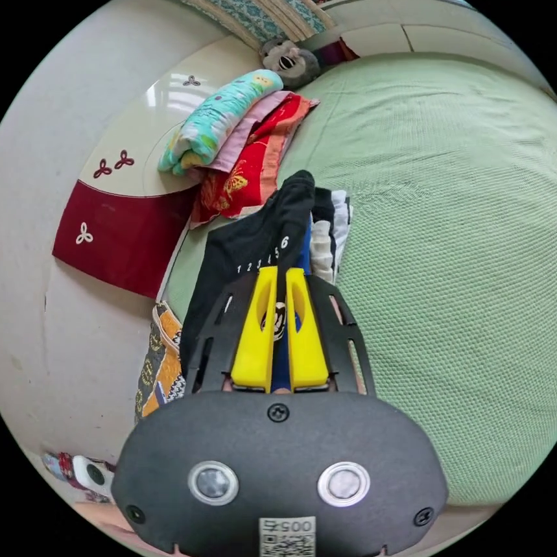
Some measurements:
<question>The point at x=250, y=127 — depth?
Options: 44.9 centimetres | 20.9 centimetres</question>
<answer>44.9 centimetres</answer>
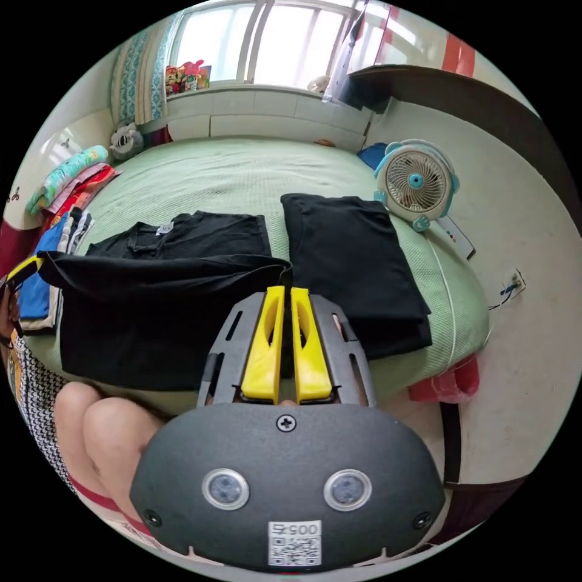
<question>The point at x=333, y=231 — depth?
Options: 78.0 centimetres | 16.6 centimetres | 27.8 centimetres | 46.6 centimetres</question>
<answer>27.8 centimetres</answer>
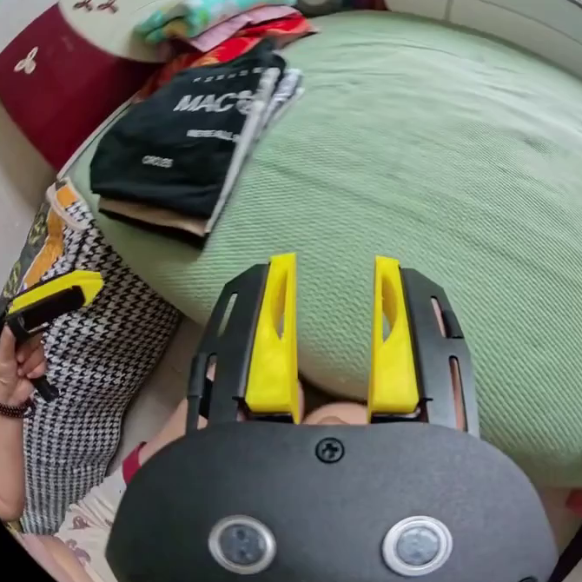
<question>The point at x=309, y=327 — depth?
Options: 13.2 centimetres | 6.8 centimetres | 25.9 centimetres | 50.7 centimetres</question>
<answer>25.9 centimetres</answer>
